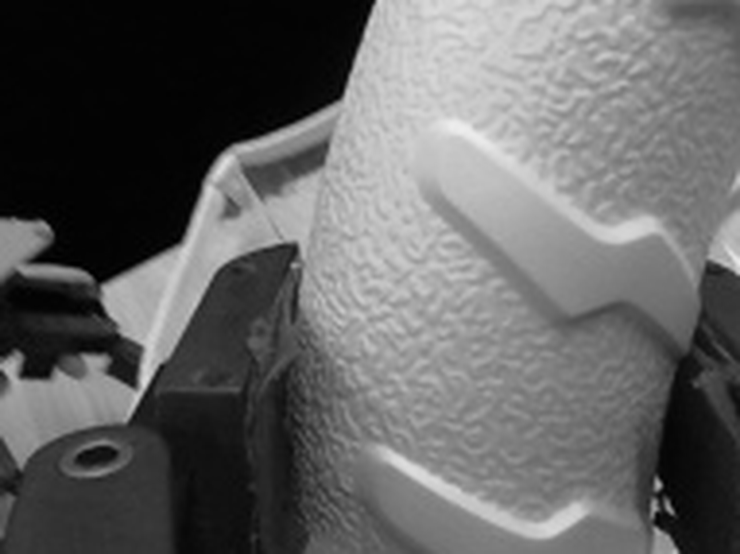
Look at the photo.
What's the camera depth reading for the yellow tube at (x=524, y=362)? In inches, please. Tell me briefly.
About 2.9 inches from the camera.
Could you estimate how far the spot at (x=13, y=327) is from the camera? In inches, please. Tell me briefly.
It's roughly 15.5 inches from the lens.
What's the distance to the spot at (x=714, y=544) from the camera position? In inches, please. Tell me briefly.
About 3.1 inches.
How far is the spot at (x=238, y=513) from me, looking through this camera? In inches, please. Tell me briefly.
The depth is 3.0 inches.
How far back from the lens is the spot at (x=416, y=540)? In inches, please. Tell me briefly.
The camera is 3.1 inches from the spot at (x=416, y=540).
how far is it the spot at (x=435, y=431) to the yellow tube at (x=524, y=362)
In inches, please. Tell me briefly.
Around 0.4 inches, point to point.
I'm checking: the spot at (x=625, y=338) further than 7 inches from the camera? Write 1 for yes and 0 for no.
0
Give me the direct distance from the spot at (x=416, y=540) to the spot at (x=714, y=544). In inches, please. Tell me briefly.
I get 1.1 inches.
